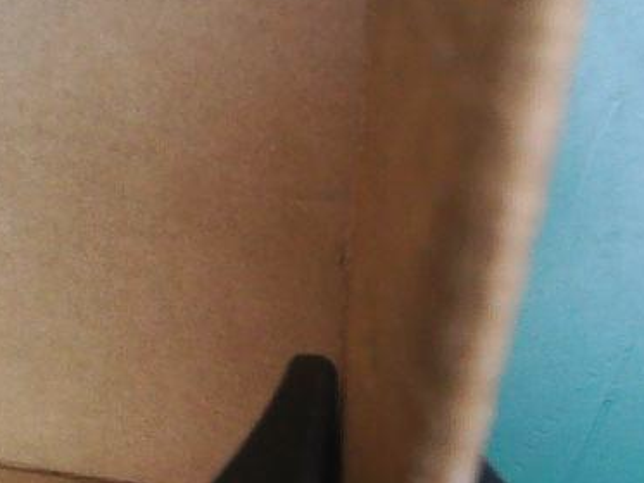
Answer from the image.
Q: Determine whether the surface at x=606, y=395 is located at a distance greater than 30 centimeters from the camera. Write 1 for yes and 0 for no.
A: 0
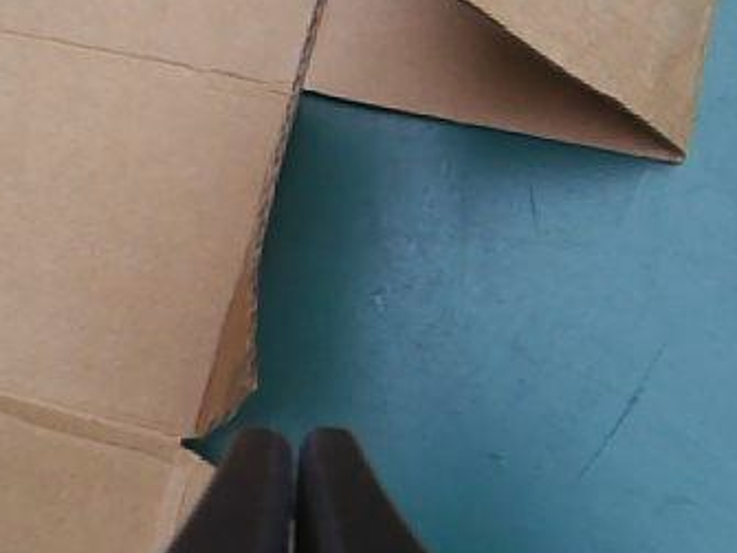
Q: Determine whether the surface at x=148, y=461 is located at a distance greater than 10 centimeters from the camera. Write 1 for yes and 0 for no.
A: 1
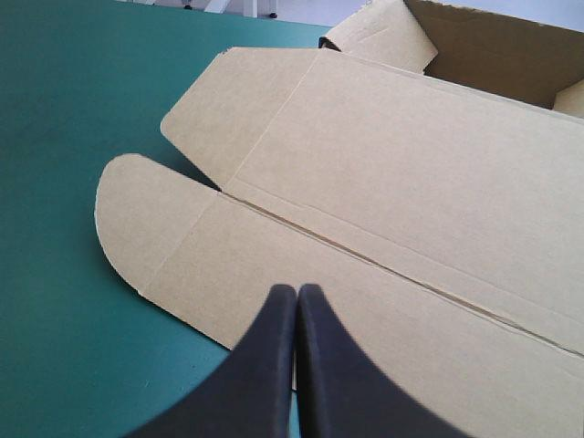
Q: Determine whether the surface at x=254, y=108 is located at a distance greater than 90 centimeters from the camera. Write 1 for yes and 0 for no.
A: 0
